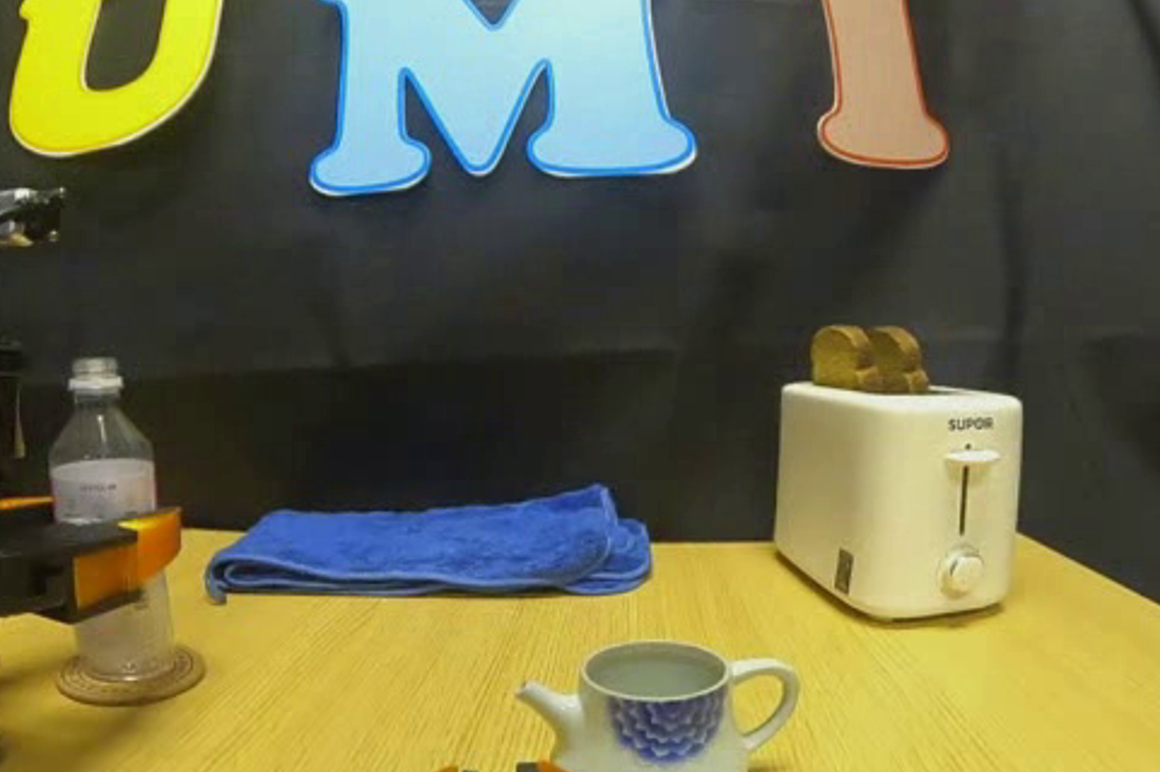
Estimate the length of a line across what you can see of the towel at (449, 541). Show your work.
Real span ~ 33.3 cm
Edges: (234, 544), (647, 539)
Span in the image = sqrt((647 - 234)**2 + (544 - 539)**2) = 413 px
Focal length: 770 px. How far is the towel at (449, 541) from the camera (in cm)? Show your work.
Depth = focal length * real span / span in the image = 770 * 33.3 / 413 = 62.1 cm
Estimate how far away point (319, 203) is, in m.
0.67
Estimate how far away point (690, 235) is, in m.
0.64
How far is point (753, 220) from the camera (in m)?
0.64
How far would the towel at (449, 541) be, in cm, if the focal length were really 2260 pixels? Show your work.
Depth = focal length * real span / span in the image = 2260 * 33.3 / 413 = 182.2 cm
